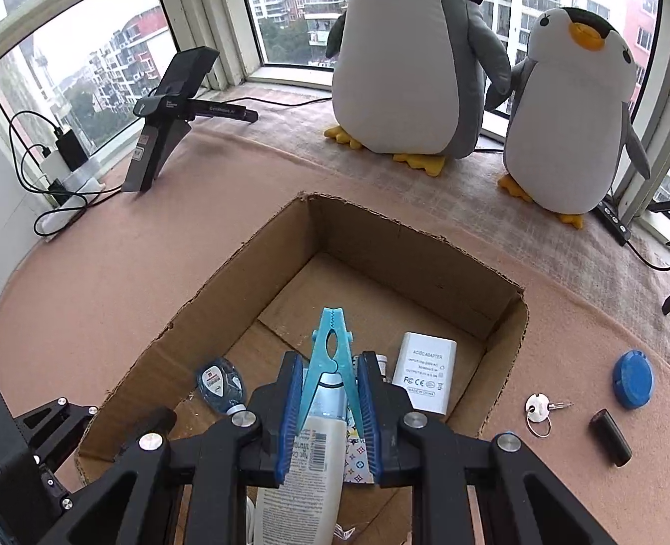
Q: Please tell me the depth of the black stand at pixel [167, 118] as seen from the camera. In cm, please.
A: 29.8 cm
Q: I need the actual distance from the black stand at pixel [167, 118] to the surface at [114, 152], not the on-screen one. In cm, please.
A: 21.8 cm
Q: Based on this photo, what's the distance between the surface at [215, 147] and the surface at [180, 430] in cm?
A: 35.0 cm
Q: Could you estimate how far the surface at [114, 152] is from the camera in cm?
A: 40.9 cm
